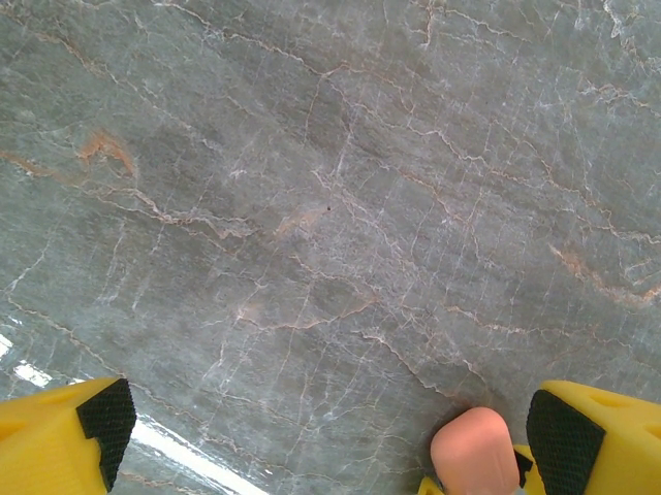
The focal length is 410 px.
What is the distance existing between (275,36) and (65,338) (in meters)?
0.139

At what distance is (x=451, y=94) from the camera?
0.183 metres

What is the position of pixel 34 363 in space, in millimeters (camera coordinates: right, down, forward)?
(-108, 43, 150)

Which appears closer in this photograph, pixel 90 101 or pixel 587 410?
pixel 587 410

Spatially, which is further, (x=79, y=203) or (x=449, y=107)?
(x=449, y=107)

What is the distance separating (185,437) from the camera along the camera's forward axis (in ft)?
0.574

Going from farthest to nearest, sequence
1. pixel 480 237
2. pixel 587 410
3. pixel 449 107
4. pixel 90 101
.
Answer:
pixel 480 237 → pixel 449 107 → pixel 90 101 → pixel 587 410

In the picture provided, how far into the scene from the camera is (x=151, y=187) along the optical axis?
0.150 meters

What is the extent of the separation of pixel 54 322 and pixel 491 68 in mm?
213

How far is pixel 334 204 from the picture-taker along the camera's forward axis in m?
0.176

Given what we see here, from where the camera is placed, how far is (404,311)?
0.199 metres

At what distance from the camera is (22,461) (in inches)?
2.45

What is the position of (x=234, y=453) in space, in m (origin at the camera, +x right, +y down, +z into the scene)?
(-0.041, 0.094, 0.184)

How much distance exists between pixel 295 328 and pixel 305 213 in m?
0.051

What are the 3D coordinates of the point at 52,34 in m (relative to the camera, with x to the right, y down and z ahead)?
(-0.089, -0.070, 0.131)

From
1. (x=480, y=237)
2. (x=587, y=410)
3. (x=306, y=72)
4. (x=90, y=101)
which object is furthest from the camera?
(x=480, y=237)

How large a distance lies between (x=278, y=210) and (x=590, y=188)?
0.577ft

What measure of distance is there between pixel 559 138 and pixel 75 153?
220 mm

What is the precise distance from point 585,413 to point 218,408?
147 mm

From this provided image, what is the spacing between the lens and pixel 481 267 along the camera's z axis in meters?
0.209

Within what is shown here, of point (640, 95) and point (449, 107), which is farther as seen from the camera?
point (640, 95)

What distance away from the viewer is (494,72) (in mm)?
188

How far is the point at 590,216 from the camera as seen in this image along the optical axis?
227 mm
